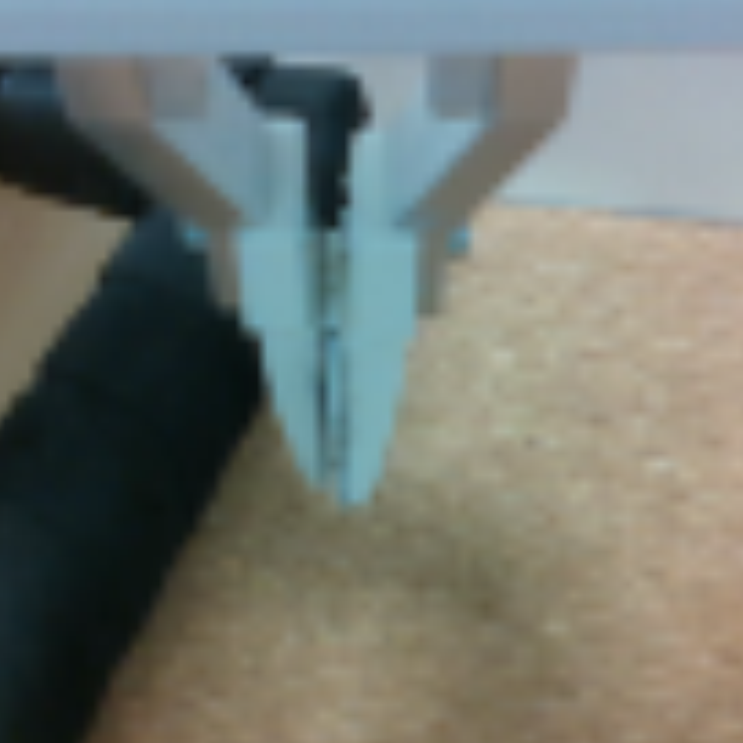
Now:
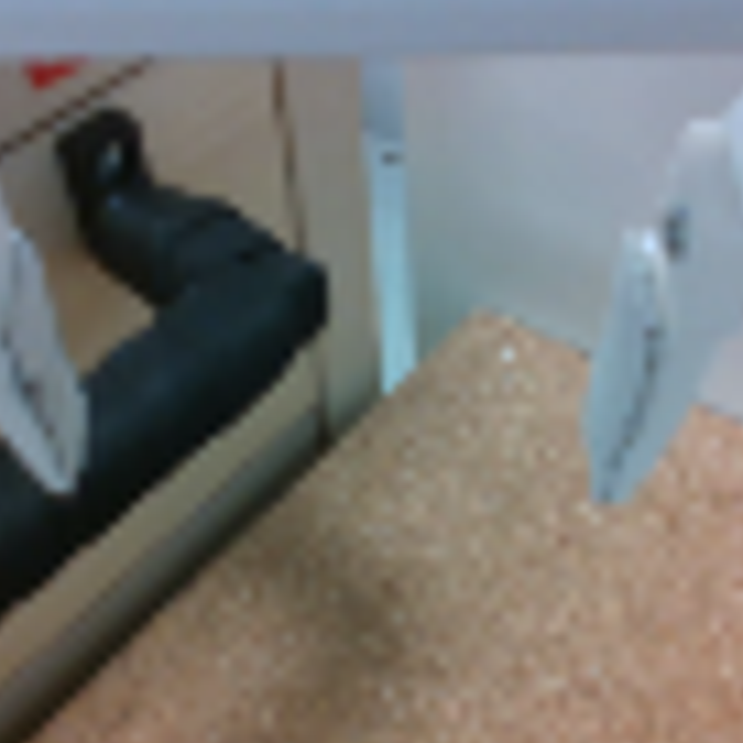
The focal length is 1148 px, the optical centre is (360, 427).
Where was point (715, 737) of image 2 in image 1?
[509, 499]
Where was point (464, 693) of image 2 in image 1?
[241, 543]
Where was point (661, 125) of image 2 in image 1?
out of view
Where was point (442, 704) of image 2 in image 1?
[220, 561]
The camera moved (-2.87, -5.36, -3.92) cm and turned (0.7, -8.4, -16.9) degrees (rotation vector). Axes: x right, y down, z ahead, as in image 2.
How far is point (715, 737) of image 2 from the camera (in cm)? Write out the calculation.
In image 1: (509, 499)
Lens distortion: small
With the camera's turn undone = (509, 499) rotated by (-0.7, 8.4, 16.9) degrees = (652, 582)
Disparity in y = 582 − 737 = -155 px
Pixels from centre = 582 − 427 = 155 px
Depth = (focal length × move down − pixels from centre × move ahead) / disparity = (1148 × (-5.36) − 155 × (-3.92)) / (-155) = (-6153.28 − (-607.6)) / (-155) = -5545.68 / (-155) = 35.8 cm
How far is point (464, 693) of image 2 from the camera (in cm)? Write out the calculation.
In image 1: (241, 543)
Lens distortion: small
With the camera's turn undone = (241, 543) rotated by (-0.7, 8.4, 16.9) degrees = (377, 541)
Disparity in y = 541 − 693 = -152 px
Pixels from centre = 541 − 427 = 114 px
Depth = (focal length × move down − pixels from centre × move ahead) / disparity = (1148 × (-5.36) − 114 × (-3.92)) / (-152) = (-6153.28 − (-446.88)) / (-152) = -5706.4 / (-152) = 37.5 cm
